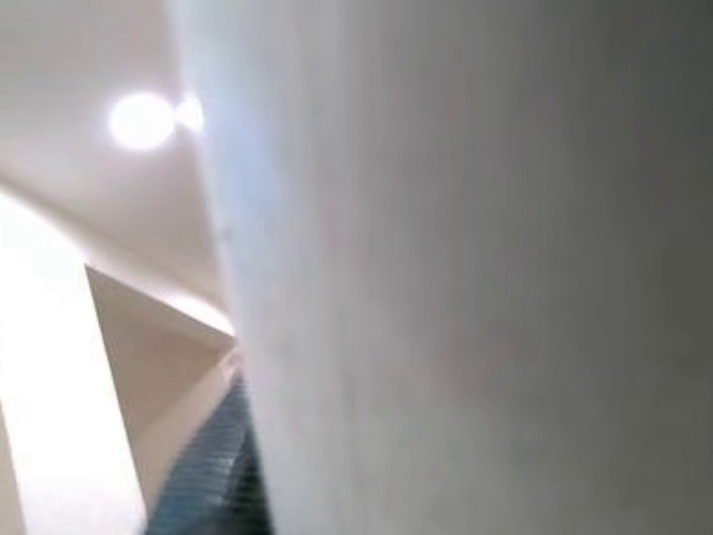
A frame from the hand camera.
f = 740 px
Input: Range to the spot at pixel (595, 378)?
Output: 53 mm.
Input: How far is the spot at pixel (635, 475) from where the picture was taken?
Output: 56 mm.
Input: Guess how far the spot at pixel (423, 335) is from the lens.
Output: 56 mm.
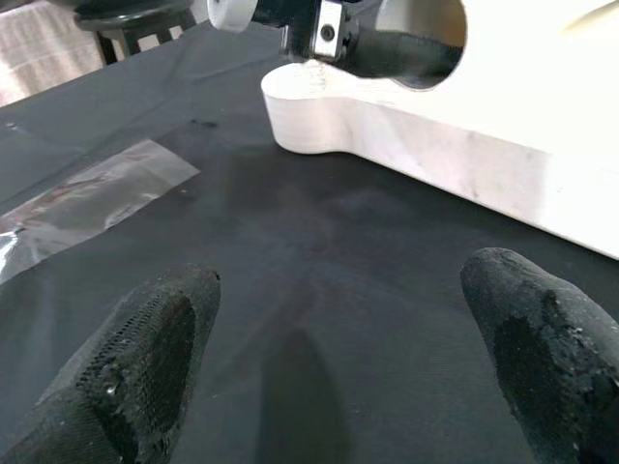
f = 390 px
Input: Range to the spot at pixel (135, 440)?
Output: 63 mm.
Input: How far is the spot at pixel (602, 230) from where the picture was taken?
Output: 167 mm.
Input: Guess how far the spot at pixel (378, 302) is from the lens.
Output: 180 mm.
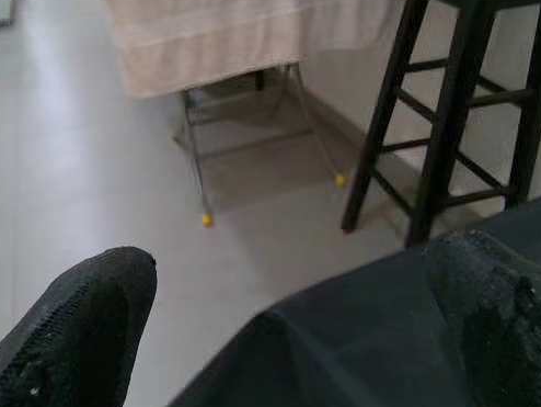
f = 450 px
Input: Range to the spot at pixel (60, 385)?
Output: 63 mm.
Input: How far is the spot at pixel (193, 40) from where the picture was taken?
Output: 816 mm.
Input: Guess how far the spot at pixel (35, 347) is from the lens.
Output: 62 mm.
